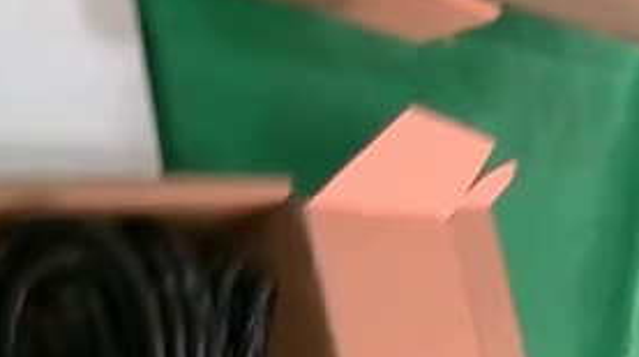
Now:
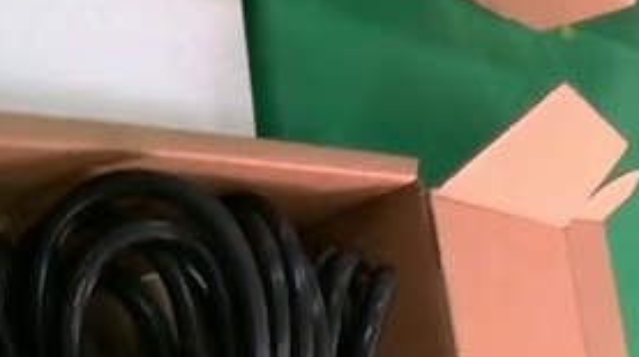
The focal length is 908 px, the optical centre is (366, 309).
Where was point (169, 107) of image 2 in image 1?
[82, 147]
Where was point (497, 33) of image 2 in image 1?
[379, 49]
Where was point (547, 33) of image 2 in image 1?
[429, 44]
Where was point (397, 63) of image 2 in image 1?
[285, 87]
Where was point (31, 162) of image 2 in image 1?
out of view
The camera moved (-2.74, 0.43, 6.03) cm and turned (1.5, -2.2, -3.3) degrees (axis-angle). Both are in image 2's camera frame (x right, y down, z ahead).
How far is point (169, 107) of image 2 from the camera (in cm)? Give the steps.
In image 1: (82, 147)
Lens distortion: small
Corrected for the turn = (82, 147) rotated by (-1.5, 2.2, 3.3) degrees = (130, 158)
Disparity in y = 158 − 107 = 51 px
Pixels from centre = 158 − 309 = -151 px
Depth = (focal length × move down − pixels from centre × move ahead) ÷ disparity = (908 × 0.43 − (-151) × 6.03) ÷ 51 = (390.44 − (-910.53)) ÷ 51 = 1300.97 ÷ 51 = 25.5 cm
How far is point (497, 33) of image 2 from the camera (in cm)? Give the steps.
In image 1: (379, 49)
Lens distortion: small
Corrected for the turn = (379, 49) rotated by (-1.5, 2.2, 3.3) degrees = (428, 76)
Disparity in x = 428 − 497 = -69 px
Pixels from centre = 428 − 366 = 62 px
Depth = (focal length × move right − pixels from centre × move ahead) ÷ disparity = (908 × (-2.74) − 62 × 6.03) ÷ (-69) = (-2487.92 − 373.86) ÷ (-69) = -2861.78 ÷ (-69) = 41.5 cm
